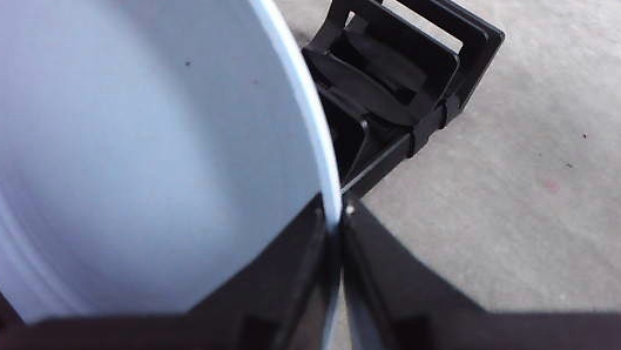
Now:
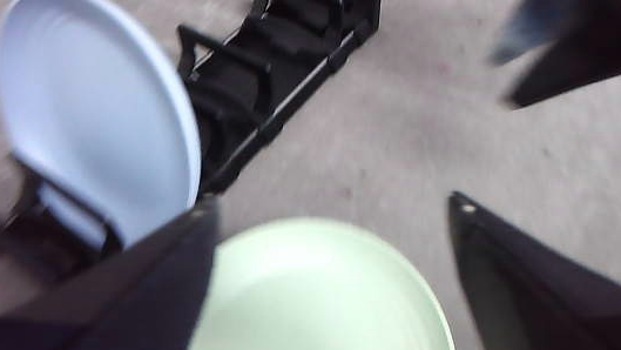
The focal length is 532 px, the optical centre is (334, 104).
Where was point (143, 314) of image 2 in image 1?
on the gripper
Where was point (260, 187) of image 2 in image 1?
hidden
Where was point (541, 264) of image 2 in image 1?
on the gripper
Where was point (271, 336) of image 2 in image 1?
out of view
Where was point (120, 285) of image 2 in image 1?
on the gripper
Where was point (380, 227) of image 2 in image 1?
out of view
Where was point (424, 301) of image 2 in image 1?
out of view
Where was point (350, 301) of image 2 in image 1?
out of view
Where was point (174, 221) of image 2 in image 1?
on the gripper
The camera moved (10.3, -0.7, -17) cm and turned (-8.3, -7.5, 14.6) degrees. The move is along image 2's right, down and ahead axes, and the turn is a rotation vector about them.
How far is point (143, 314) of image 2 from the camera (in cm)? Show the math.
Same point in image 1: it moves with the camera, so can't triangulate
Depth ≈ 9.1 cm
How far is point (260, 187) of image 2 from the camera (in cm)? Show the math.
Same point in image 1: hidden, so can't triangulate
Depth ≈ 45.3 cm
